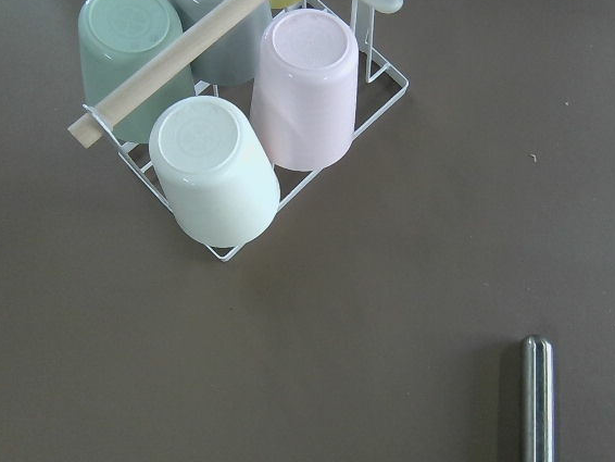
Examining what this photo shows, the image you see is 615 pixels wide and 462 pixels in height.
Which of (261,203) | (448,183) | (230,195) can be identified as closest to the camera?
(230,195)

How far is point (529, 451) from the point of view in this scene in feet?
1.252

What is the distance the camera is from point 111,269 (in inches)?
16.50

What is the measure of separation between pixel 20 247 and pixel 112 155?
107 millimetres

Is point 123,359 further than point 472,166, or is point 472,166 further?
point 472,166

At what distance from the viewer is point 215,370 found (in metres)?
0.404

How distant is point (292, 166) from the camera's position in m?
0.347

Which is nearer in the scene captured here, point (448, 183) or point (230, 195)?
point (230, 195)

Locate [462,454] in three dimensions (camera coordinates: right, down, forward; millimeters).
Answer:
(121, 176, 396)

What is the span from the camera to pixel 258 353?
0.408m

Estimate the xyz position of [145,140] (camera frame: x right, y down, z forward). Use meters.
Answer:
(-0.113, -0.063, 0.352)

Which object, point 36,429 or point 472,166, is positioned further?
point 472,166

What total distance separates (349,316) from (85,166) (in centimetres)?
26.0

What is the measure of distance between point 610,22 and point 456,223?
25.7 cm

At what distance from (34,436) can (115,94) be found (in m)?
0.285

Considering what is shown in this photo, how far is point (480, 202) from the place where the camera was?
44.1 centimetres

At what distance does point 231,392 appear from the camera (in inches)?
15.79

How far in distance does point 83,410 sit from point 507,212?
0.386 metres

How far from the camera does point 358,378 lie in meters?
0.406

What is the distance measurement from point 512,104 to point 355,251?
200 mm

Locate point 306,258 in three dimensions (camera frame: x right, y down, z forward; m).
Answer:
(0.000, 0.023, 0.426)

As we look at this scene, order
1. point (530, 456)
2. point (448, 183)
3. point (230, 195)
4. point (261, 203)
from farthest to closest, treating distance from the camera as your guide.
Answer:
point (448, 183) > point (530, 456) > point (261, 203) > point (230, 195)

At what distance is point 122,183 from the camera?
0.435 m
